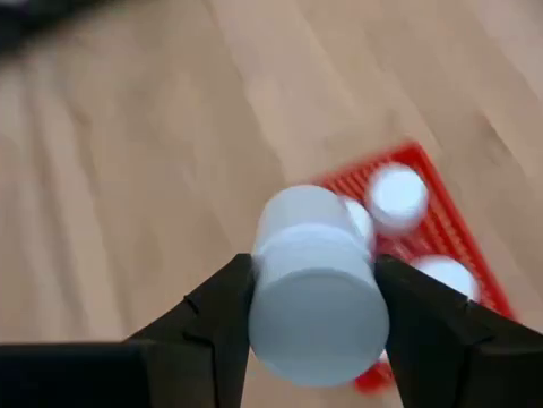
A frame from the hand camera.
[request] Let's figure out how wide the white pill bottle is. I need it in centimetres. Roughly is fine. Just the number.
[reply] 3
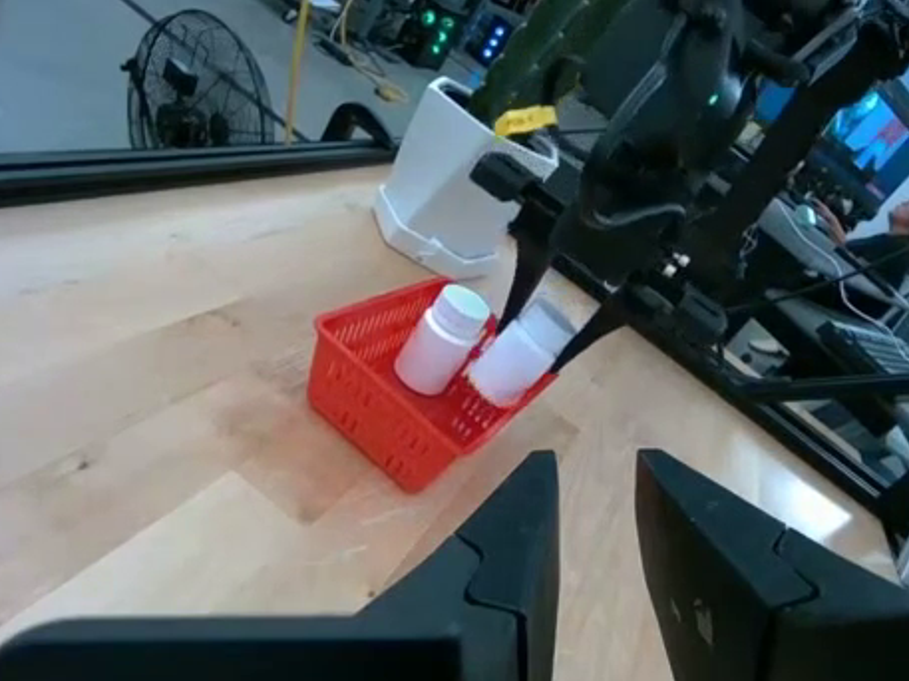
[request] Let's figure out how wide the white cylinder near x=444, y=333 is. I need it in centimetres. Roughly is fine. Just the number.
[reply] 4
